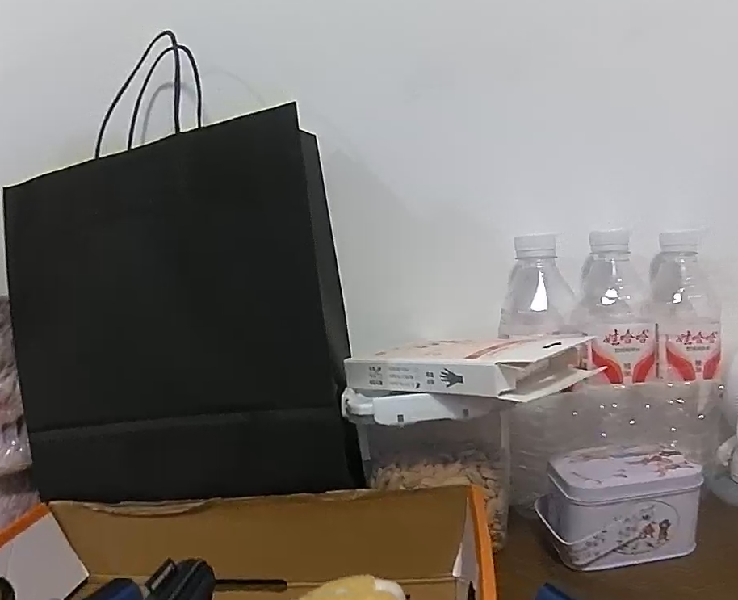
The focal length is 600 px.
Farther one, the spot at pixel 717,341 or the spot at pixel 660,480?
spot at pixel 717,341
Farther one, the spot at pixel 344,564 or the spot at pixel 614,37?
spot at pixel 614,37
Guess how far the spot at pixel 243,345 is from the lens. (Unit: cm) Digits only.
39.6
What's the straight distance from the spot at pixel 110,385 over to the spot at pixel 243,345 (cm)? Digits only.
11.1
